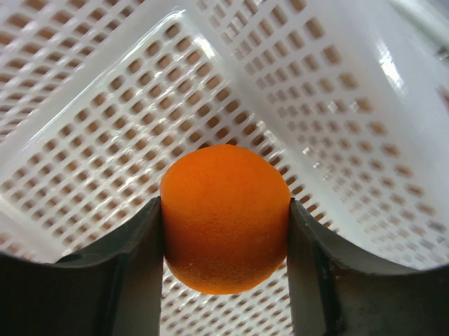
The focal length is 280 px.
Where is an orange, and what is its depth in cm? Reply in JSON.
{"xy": [225, 197], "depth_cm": 11.7}
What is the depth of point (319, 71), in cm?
10.3
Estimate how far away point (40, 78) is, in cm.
14.6
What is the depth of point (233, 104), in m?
0.178
